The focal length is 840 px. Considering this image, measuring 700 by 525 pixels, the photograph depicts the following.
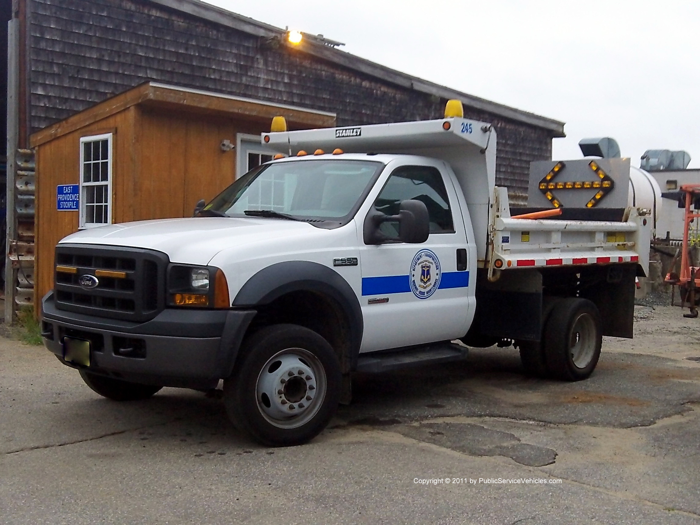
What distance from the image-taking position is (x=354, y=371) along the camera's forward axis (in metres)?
5.98

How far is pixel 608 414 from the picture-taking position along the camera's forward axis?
6614mm

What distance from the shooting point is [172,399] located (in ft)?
22.5

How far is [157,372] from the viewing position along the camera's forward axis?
16.8ft

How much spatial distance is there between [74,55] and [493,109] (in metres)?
9.84

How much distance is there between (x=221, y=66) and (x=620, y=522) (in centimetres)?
1133

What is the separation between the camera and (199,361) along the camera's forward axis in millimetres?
5029

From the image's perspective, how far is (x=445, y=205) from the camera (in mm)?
6905

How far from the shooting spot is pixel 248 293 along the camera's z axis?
519 cm

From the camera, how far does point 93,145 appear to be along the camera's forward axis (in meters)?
9.89

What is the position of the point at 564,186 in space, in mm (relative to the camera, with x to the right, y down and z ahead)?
(2421, -859, 9434)

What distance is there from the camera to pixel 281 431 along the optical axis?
5.40 metres

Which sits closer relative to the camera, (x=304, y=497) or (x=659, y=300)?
(x=304, y=497)

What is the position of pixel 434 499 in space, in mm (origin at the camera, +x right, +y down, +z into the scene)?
(455, 1277, 4515)

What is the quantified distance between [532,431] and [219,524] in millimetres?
2726

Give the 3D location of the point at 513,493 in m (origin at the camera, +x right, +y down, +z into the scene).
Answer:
(0.90, 1.27, 4.61)

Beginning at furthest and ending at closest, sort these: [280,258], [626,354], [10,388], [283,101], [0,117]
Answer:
[0,117], [283,101], [626,354], [10,388], [280,258]

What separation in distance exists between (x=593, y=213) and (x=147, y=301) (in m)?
5.41

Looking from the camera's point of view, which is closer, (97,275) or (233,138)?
(97,275)

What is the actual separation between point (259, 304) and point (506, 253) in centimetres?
262

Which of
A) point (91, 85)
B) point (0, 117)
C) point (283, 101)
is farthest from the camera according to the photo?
point (0, 117)

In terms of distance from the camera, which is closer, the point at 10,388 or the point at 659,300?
the point at 10,388

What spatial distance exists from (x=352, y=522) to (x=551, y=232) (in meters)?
4.19
